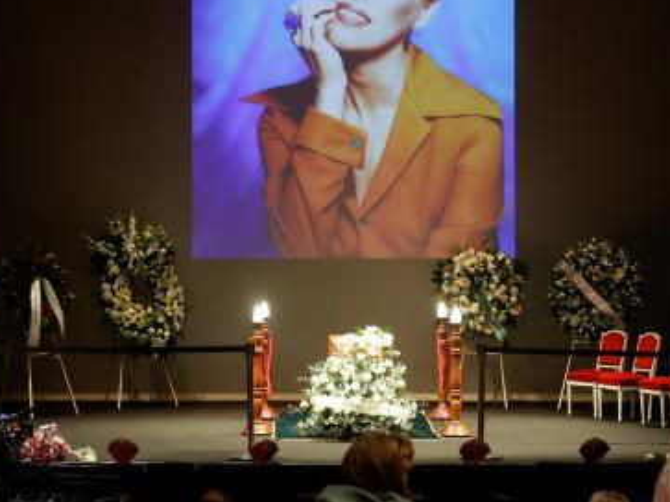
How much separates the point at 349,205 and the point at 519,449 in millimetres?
4702

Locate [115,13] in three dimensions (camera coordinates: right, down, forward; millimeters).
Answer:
(-2162, -2337, 16034)

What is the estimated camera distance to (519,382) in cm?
1597

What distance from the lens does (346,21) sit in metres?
15.9

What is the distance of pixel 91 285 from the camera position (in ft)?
52.6

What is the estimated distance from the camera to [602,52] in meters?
16.0

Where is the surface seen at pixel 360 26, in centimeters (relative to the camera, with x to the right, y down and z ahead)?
(25, -221, 1594)

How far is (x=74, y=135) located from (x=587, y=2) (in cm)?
524

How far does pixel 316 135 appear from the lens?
52.2ft

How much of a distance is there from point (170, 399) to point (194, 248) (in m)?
1.49

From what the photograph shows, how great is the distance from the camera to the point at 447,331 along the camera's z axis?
44.9 feet

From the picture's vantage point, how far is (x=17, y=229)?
16.1 m

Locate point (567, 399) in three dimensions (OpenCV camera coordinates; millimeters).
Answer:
(2192, 1401, 15267)

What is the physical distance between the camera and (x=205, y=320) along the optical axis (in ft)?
52.4

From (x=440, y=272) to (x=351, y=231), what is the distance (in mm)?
1074

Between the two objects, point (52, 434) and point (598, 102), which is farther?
point (598, 102)

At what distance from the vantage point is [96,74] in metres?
16.1

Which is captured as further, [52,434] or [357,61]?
[357,61]

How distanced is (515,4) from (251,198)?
323 cm

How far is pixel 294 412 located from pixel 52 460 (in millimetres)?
3342
